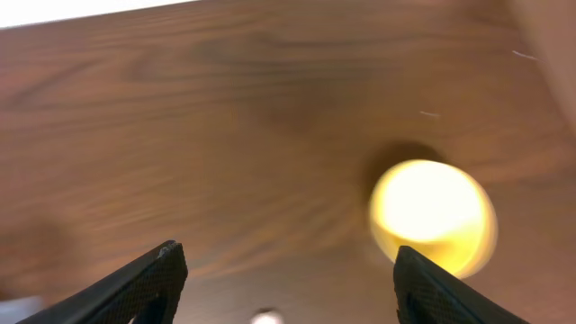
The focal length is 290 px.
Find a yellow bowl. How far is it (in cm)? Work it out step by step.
Position in the image: (433, 216)
Edge pixels: (370, 200), (496, 232)
Apparent size = sqrt((496 - 370)^2 + (232 - 200)^2) = 130 px
Real size ≈ 15.8 cm
Distance from the camera = focal length * real size / apparent size = 290 * 15.8 / 130 = 35.2 cm
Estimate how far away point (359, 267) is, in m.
0.325
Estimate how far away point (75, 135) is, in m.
0.333
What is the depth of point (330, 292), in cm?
31.7
